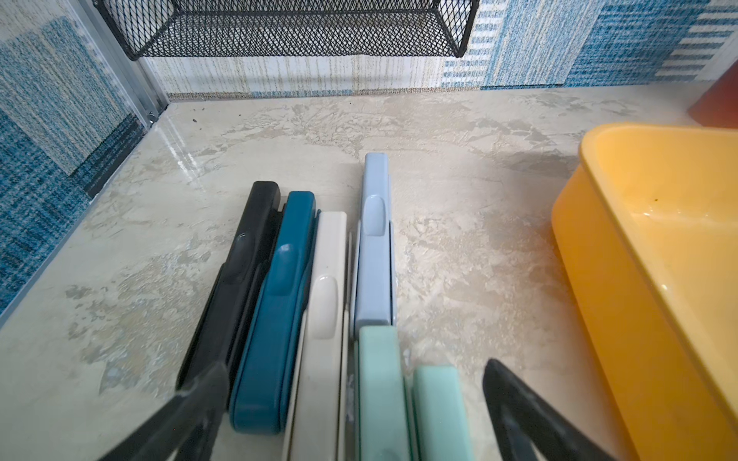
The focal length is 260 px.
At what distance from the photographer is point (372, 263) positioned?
0.168 m

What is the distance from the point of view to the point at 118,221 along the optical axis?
0.234 metres

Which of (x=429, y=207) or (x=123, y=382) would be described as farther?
(x=429, y=207)

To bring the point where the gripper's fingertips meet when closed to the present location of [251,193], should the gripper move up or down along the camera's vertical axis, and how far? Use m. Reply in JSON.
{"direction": "up", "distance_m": 0.073}

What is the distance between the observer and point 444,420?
0.372ft

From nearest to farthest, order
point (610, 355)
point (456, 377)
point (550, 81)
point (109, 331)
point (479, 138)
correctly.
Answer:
1. point (456, 377)
2. point (610, 355)
3. point (109, 331)
4. point (479, 138)
5. point (550, 81)

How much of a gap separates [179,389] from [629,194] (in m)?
0.335

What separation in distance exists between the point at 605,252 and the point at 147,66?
545mm

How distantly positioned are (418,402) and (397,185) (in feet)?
0.580

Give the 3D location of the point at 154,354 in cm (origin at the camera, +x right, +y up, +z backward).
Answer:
(-13.0, -7.6, -16.3)

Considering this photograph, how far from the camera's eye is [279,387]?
0.126 meters

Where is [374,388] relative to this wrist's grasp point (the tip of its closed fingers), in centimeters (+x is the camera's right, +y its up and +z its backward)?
(0.6, -2.1, -2.6)

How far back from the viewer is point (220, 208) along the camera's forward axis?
239 millimetres

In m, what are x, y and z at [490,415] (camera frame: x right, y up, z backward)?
(0.046, -0.063, -0.092)

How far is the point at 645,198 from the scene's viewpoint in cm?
20.7

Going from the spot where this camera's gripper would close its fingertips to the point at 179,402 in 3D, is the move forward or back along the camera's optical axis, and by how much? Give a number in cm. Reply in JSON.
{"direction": "back", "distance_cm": 2.2}

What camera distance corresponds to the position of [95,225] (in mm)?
235

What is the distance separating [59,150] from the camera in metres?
0.271

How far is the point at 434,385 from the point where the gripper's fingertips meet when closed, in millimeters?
47

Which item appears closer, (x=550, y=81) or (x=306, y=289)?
(x=306, y=289)

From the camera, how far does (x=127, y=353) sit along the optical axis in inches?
6.43

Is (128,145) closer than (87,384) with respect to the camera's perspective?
No

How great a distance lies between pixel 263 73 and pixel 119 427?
39.3cm

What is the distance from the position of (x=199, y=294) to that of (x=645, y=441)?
0.871 feet

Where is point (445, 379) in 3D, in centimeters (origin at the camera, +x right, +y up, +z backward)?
(4.0, -6.8, -12.2)

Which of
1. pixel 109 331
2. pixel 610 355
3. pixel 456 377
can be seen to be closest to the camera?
pixel 456 377

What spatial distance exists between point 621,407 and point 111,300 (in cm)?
32.5
